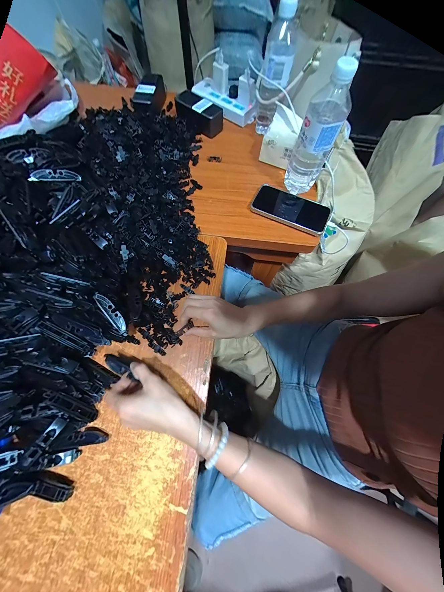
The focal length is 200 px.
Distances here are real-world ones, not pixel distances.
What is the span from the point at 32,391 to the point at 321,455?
1.620 feet

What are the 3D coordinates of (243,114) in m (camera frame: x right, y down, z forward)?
(0.056, -0.469, 0.515)

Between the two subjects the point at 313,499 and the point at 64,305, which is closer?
the point at 313,499

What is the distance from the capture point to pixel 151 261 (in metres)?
0.384

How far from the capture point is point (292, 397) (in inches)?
17.51

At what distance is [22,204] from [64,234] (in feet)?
0.236

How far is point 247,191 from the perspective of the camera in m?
0.478

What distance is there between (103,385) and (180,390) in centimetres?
12.2

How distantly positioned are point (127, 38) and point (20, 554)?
1961 mm

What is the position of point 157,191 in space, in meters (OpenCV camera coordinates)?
(-0.130, -0.210, 0.403)

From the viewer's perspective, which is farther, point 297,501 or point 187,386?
point 187,386

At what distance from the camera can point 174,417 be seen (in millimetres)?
251

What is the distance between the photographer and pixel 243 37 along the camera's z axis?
1.079 m

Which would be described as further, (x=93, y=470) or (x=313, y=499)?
(x=93, y=470)

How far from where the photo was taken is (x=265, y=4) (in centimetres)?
93.5

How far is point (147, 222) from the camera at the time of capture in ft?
1.241

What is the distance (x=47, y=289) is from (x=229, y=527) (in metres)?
0.573

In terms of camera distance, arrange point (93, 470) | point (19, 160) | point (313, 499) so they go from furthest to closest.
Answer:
point (19, 160)
point (93, 470)
point (313, 499)

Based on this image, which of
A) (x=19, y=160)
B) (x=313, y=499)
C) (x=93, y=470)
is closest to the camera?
(x=313, y=499)

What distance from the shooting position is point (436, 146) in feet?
2.162

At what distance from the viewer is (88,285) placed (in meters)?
0.324

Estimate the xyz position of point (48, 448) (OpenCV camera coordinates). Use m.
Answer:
(-0.243, 0.213, 0.280)

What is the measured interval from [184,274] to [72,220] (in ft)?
0.679
